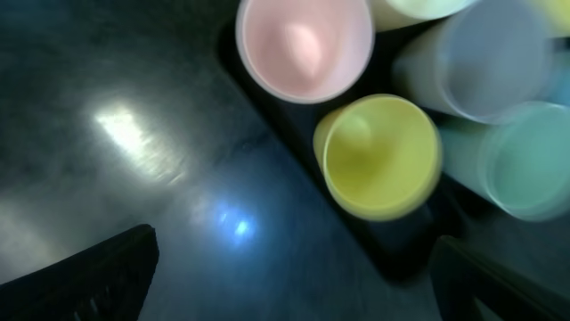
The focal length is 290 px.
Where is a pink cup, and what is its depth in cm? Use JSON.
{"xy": [305, 38], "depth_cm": 24.7}
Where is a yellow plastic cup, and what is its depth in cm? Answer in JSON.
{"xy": [377, 145], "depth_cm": 24.7}
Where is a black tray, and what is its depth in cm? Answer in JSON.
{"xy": [396, 242], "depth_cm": 29.4}
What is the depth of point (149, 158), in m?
0.253
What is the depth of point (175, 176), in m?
0.258
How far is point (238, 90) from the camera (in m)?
0.254
